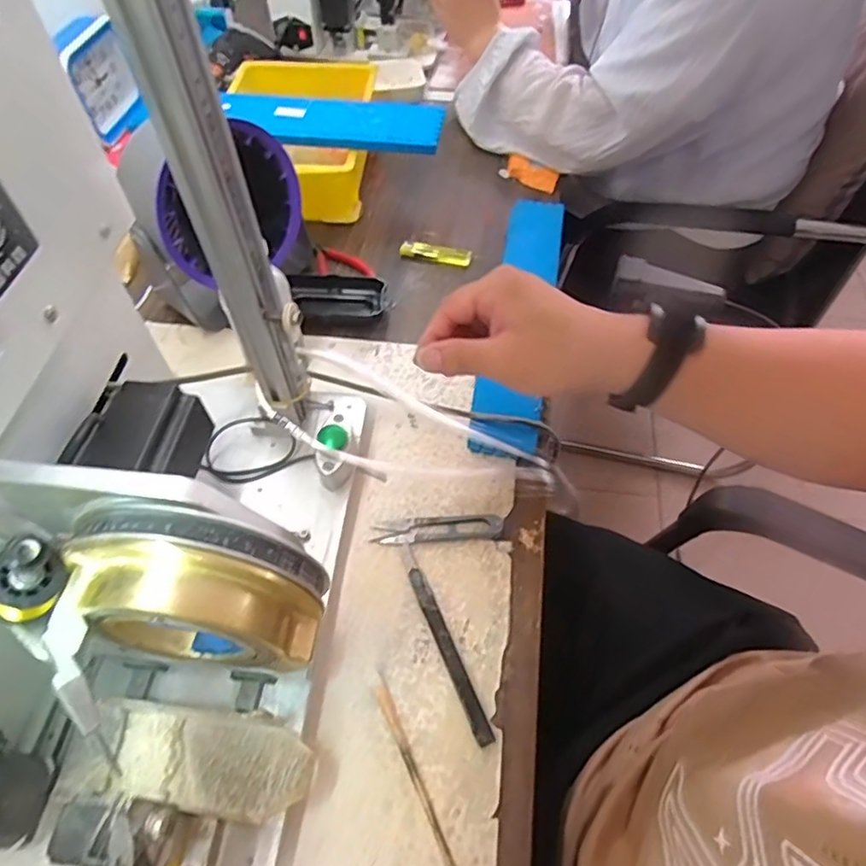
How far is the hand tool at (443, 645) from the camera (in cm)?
41.7
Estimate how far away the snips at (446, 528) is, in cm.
46.4
